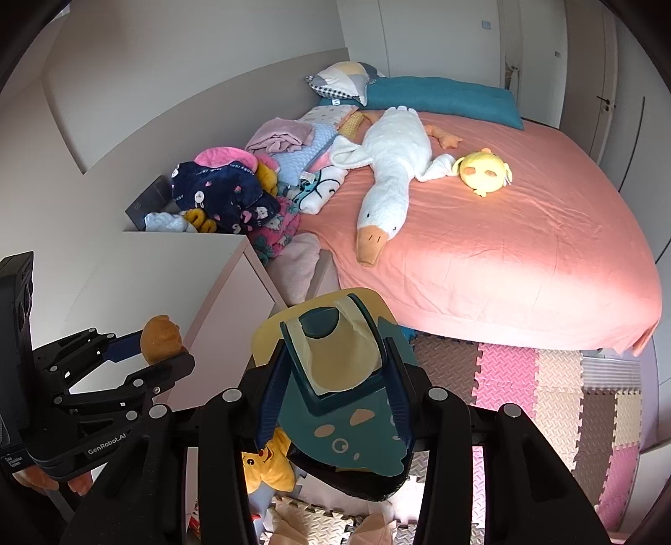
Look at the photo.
Compared with the point at (519,151), is the white cabinet at (168,268) closer to the camera? Format: JSON
Answer:
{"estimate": true}
Compared with the point at (269,393), is the yellow star plush at (264,465) closer to the camera? Format: JSON
Answer:
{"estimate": false}
Compared with the point at (367,127), is the point at (458,393) closer to the camera? Format: JSON
Answer:
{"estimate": true}
